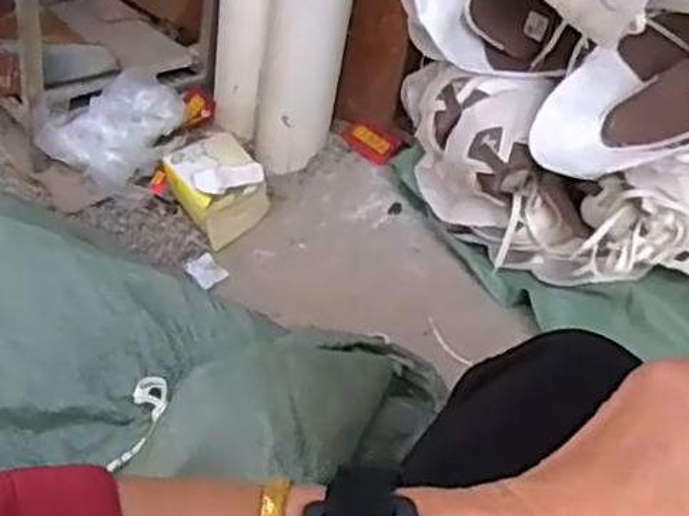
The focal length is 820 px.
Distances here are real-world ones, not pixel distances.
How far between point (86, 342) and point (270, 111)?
544 mm

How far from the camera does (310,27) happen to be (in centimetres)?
111.3

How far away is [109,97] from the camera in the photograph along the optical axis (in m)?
1.183

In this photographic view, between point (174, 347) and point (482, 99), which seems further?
point (482, 99)

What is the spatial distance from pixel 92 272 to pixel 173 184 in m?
0.353

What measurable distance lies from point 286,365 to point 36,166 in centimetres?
70.8

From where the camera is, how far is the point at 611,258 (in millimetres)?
954

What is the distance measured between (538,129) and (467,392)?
46.6 cm

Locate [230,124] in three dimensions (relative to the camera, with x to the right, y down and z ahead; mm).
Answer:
(-182, -212, 1295)

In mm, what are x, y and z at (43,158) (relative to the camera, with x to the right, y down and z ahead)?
(-462, -151, 1205)

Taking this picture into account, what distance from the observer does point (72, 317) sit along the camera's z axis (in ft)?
2.659

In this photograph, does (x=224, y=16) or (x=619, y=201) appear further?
(x=224, y=16)

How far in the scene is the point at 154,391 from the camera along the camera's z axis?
2.462 ft

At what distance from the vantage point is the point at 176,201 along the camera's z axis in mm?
1203

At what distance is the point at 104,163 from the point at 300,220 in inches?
11.77

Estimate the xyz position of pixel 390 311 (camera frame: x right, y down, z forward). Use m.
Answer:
(0.052, 0.065, 1.058)

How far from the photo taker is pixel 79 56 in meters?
1.184

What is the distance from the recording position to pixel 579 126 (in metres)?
0.868

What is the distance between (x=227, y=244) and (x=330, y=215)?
14.9cm

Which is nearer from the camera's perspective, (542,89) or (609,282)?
(542,89)

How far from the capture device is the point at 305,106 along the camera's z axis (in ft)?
3.884

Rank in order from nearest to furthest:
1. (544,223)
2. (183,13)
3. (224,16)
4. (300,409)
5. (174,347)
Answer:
(300,409) → (174,347) → (544,223) → (224,16) → (183,13)

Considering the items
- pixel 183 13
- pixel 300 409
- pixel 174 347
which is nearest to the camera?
pixel 300 409
